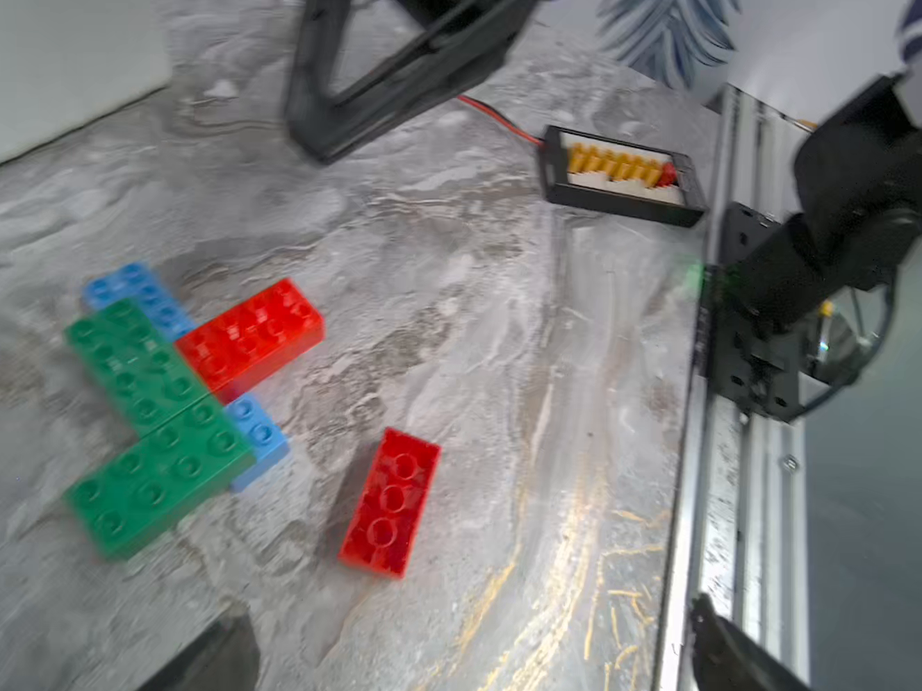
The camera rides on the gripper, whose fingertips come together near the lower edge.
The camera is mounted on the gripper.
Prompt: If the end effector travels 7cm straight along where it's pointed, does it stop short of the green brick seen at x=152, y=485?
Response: yes

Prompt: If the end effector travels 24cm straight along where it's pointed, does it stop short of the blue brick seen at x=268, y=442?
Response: no

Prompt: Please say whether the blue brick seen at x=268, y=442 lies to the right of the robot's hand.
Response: no

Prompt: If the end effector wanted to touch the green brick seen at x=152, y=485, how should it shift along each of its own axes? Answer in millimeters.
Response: left by 130mm / down by 33mm / forward by 89mm

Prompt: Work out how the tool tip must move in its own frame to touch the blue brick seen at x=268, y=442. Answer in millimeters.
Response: left by 99mm / down by 39mm / forward by 127mm

